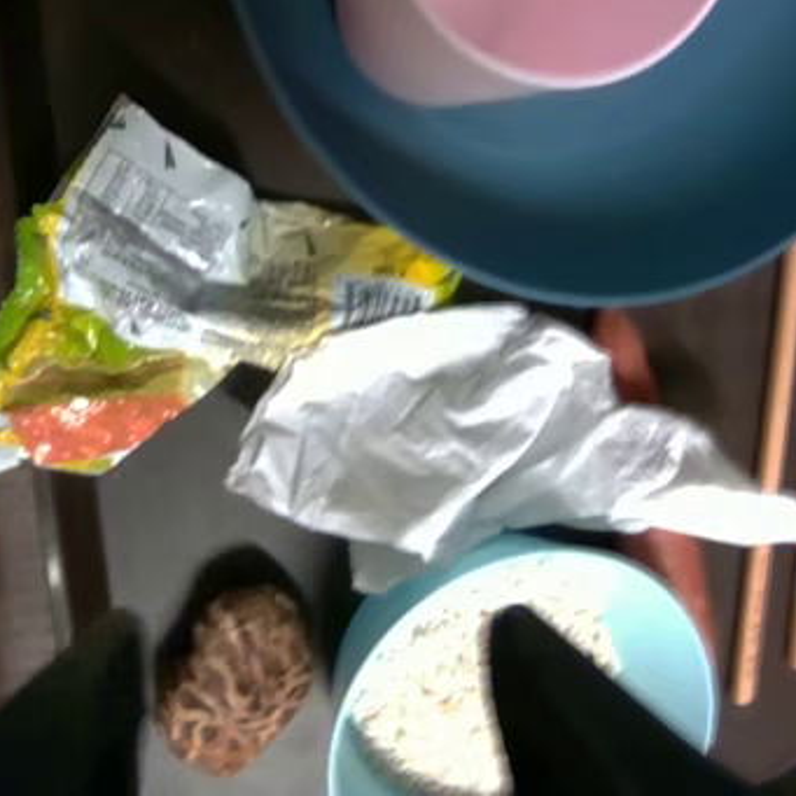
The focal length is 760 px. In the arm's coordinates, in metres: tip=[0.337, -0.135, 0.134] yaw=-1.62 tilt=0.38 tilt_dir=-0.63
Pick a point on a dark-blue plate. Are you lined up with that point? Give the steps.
Dark-blue plate: at (617, 192)
Spot straight below the gripper: (218, 424)
Offset right in the picture ≈ 0.122 m
Offset up in the picture ≈ 0.071 m
Picture right, in the arm's axes = (cos(yaw), sin(yaw)) = (cos(-1.62), sin(-1.62)) = (-0.049, -0.999)
Picture up, in the arm's axes = (-sin(yaw), cos(yaw)) = (0.999, -0.049)
Move = offset right × picture right + offset up × picture up = 0.122 × (-0.049, -0.999) + 0.071 × (0.999, -0.049) = (0.065, -0.125) m
Target = tip + move = (0.337, -0.135) + (0.065, -0.125) = (0.402, -0.260) m
Distance to move = √(0.065² + (-0.125)²) = 0.141 m
Lined up (within 0.02 m)? 0.141 ≥ 0.02, so no
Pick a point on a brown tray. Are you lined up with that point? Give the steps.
Brown tray: at (103, 26)
Spot straight below the gripper: (218, 424)
Offset right in the picture ≈ -0.031 m
Offset up in the picture ≈ 0.112 m
Picture right, in the arm's axes = (cos(yaw), sin(yaw)) = (cos(-1.62), sin(-1.62)) = (-0.049, -0.999)
Picture up, in the arm's axes = (-sin(yaw), cos(yaw)) = (0.999, -0.049)
Move = offset right × picture right + offset up × picture up = -0.031 × (-0.049, -0.999) + 0.112 × (0.999, -0.049) = (0.113, 0.025) m
Target = tip + move = (0.337, -0.135) + (0.113, 0.025) = (0.450, -0.110) m
Distance to move = √(0.113² + 0.025²) = 0.116 m
Lined up (within 0.02 m)? 0.116 ≥ 0.02, so no
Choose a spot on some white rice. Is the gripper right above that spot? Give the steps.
White rice: at (423, 710)
Spot straight below the gripper: (218, 424)
Offset right in the picture ≈ 0.066 m
Offset up in the picture ≈ -0.096 m
Picture right, in the arm's axes = (cos(yaw), sin(yaw)) = (cos(-1.62), sin(-1.62)) = (-0.049, -0.999)
Picture up, in the arm's axes = (-sin(yaw), cos(yaw)) = (0.999, -0.049)
Move = offset right × picture right + offset up × picture up = 0.066 × (-0.049, -0.999) + (-0.096) × (0.999, -0.049) = (-0.099, -0.061) m
Target = tip + move = (0.337, -0.135) + (-0.099, -0.061) = (0.238, -0.196) m
Distance to move = √((-0.099)² + (-0.061)²) = 0.116 m
Lined up (within 0.02 m)? 0.116 ≥ 0.02, so no
